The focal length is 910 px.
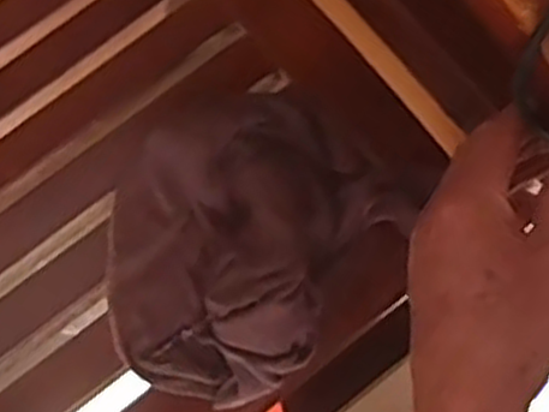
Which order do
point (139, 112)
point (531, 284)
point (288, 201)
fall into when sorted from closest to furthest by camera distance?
point (531, 284), point (288, 201), point (139, 112)

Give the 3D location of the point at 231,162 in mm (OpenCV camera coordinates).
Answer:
(-26, -26, 552)

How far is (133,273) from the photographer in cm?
56.5

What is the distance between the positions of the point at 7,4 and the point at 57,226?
0.18m

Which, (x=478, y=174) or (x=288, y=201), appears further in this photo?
(x=288, y=201)

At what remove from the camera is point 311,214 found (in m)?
0.55

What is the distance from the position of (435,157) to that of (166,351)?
0.20m

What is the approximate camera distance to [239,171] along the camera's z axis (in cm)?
55.1

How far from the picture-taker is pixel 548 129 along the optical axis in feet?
1.31

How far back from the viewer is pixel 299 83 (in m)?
0.60

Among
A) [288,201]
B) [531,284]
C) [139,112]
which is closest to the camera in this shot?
[531,284]

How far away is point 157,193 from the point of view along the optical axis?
574mm

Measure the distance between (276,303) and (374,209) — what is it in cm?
8.5

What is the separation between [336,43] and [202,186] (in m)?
0.14

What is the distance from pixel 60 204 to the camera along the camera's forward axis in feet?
1.98

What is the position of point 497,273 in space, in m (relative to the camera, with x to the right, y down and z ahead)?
(0.085, 0.026, 0.345)

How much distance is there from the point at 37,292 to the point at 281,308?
0.17m

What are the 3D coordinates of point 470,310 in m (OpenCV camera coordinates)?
(0.074, 0.040, 0.342)

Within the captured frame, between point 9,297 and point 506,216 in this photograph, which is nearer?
point 506,216

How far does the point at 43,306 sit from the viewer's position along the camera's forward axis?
0.58 metres

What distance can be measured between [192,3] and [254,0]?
0.141 ft

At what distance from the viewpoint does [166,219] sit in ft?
1.88

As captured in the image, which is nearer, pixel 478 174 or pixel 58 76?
pixel 478 174
